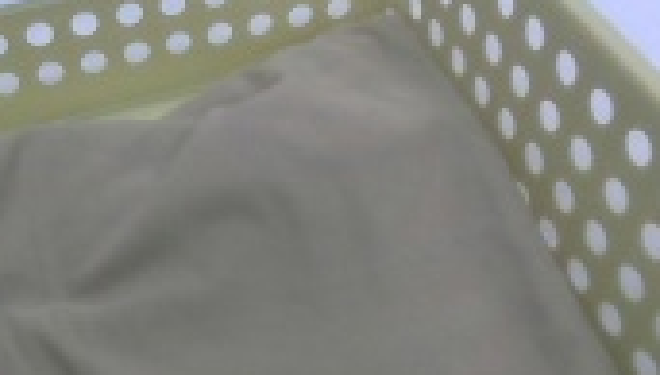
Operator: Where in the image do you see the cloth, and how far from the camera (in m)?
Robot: 283,230, 0.227 m
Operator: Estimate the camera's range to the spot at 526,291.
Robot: 0.221 m
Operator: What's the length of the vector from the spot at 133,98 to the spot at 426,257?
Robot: 0.128 m
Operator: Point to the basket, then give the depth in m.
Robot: 530,79, 0.228 m
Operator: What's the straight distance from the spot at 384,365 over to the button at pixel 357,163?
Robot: can't see any button
